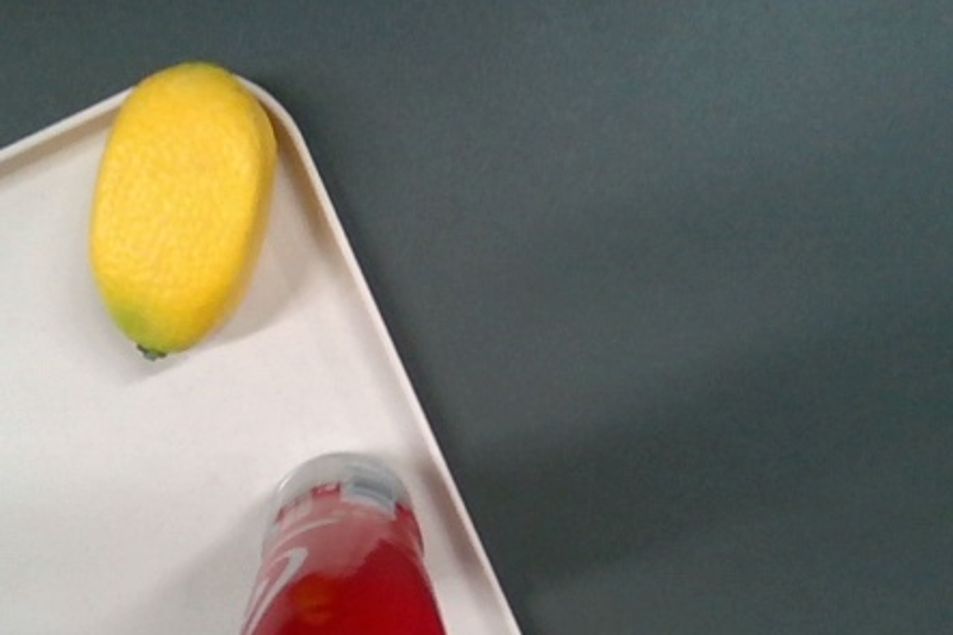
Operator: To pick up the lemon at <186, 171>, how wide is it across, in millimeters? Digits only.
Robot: 47
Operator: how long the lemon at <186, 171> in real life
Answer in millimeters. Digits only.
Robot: 84
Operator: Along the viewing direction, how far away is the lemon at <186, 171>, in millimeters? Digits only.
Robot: 223
